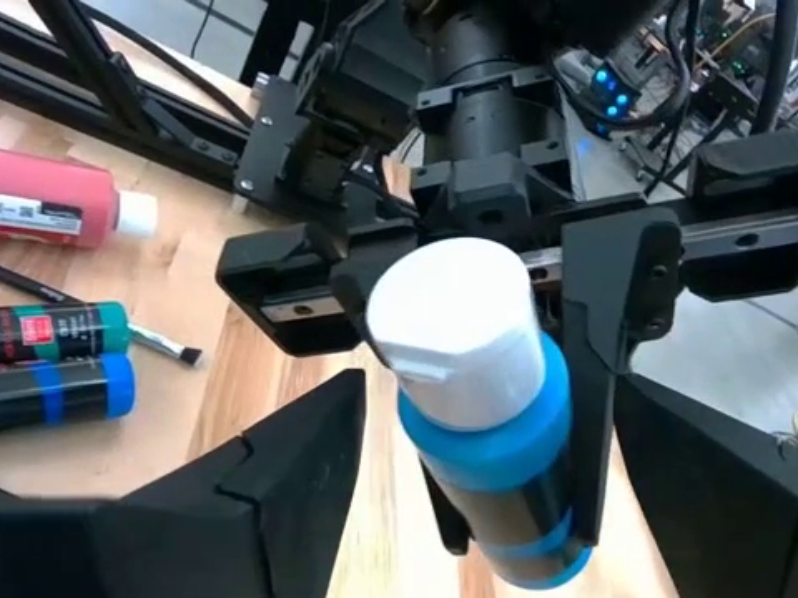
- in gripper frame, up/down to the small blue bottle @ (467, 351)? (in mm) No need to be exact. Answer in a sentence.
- According to the wrist camera, the small blue bottle @ (467, 351) sits relative to the claw's center line at 20mm up.
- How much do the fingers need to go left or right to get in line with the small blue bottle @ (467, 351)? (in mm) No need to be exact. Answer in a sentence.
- The sideways correction needed to align the end effector with the small blue bottle @ (467, 351) is 6mm left.
